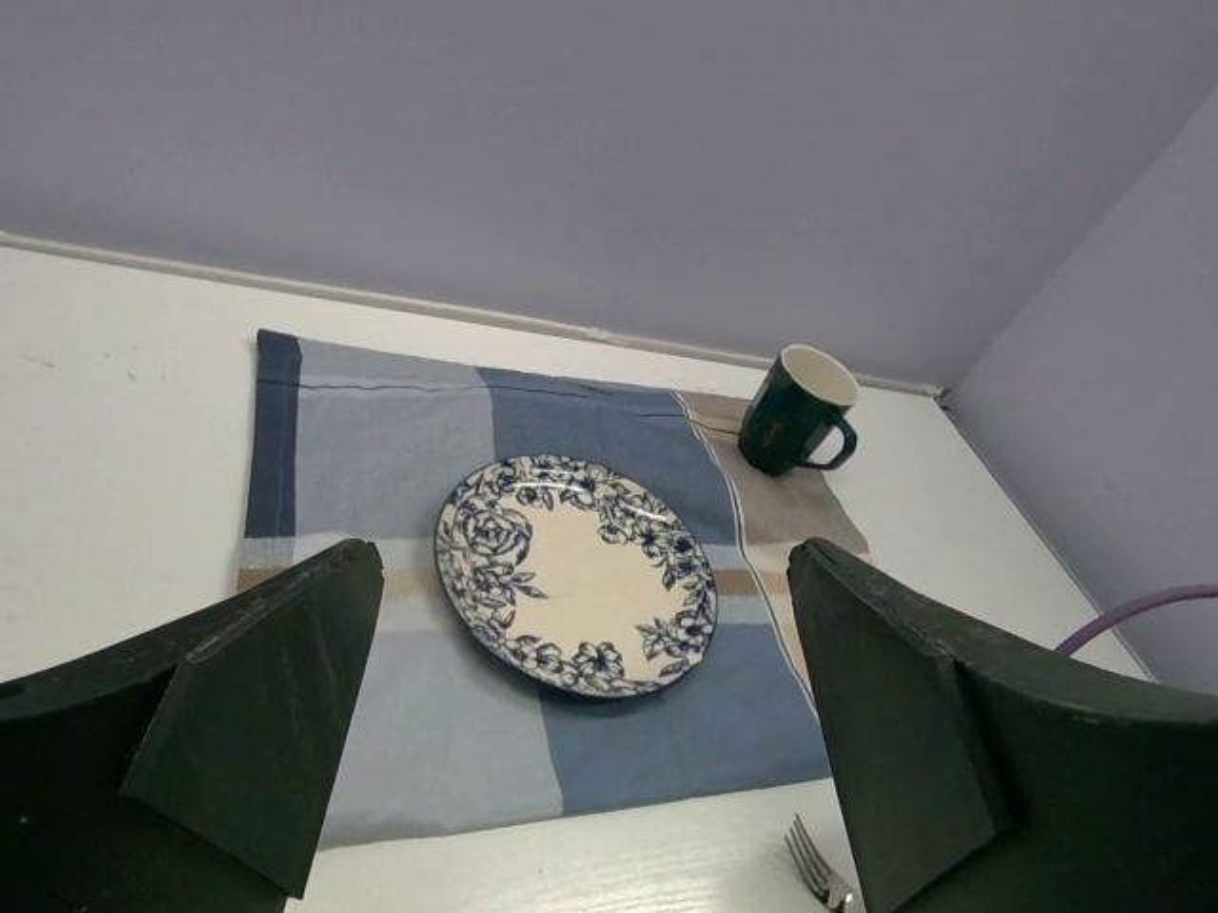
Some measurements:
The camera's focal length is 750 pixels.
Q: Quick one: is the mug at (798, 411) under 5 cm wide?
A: no
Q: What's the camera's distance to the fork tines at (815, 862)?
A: 46.0 cm
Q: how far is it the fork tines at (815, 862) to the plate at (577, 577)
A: 24.2 cm
